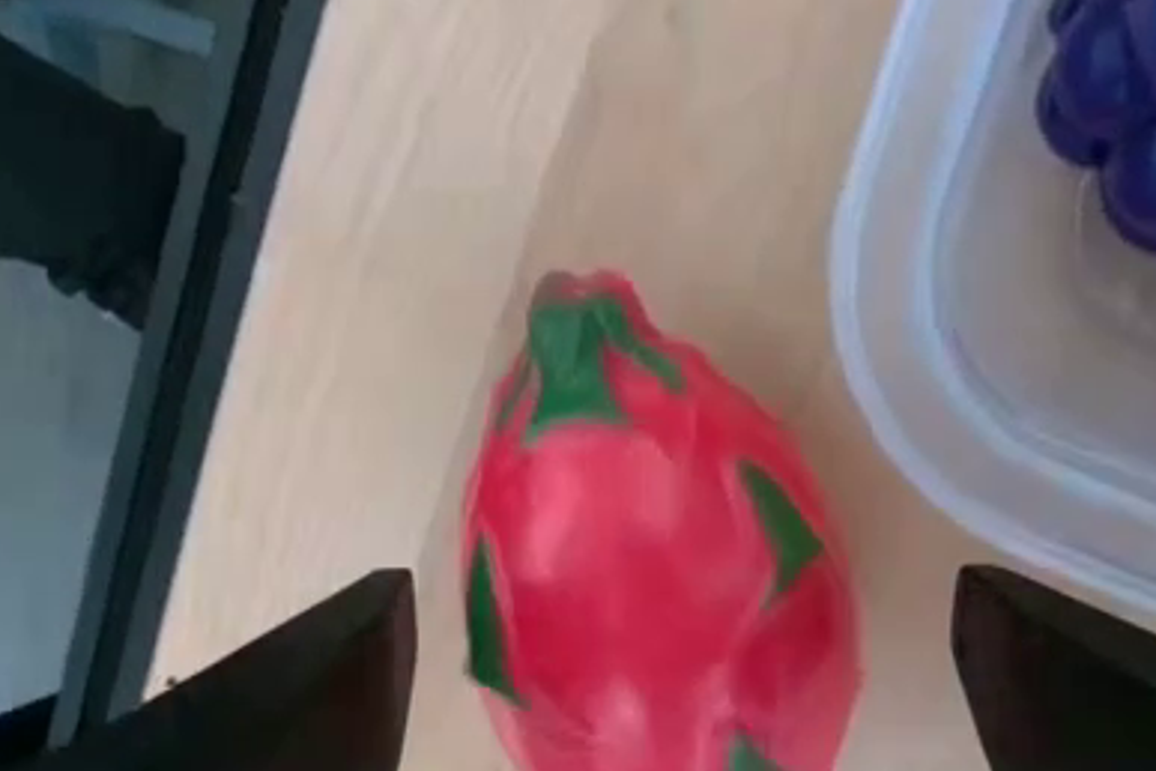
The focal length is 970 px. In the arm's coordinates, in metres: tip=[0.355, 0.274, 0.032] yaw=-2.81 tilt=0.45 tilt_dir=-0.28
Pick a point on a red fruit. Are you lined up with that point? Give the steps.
Red fruit: at (661, 620)
Going straight down, the gripper lands at: (684, 606)
Gap right in the image ≈ 0.000 m
Gap up in the image ≈ 0.001 m
Image right, in the arm's axes = (cos(yaw), sin(yaw)) = (cos(-2.81), sin(-2.81)) = (-0.946, -0.326)
Image up, in the arm's axes = (-sin(yaw), cos(yaw)) = (0.326, -0.946)
Move = gap right * image right + gap up * image up = 0.000 * (-0.946, -0.326) + 0.001 * (0.326, -0.946) = (0.000, -0.001) m
Goal = tip + move = (0.355, 0.274) + (0.000, -0.001) = (0.355, 0.273) m
Length of the move = sqrt(0.000^2 + (-0.001)^2) = 0.001 m
Lined up (within 0.02 m)? 0.001 < 0.02, so yes
